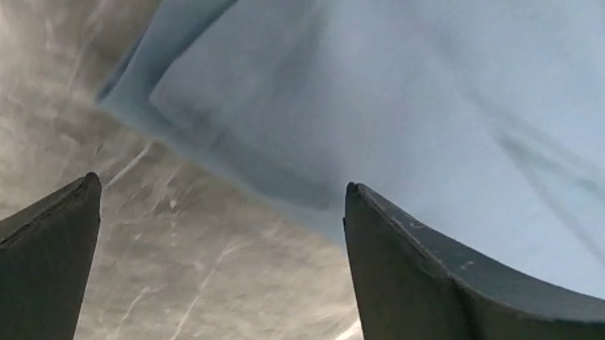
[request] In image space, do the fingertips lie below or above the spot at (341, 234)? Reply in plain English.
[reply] In the 2D image, the fingertips are above the spot at (341, 234).
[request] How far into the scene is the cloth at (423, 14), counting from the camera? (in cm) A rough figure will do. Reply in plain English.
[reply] The cloth has a depth from the camera of 18 cm.
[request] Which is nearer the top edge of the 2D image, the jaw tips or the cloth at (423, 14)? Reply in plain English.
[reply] The cloth at (423, 14) is closer to the top edge than the jaw tips.
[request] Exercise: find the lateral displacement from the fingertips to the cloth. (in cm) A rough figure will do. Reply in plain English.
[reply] Seen from the wrist camera, the cloth is offset from the fingertips by 7 cm right.
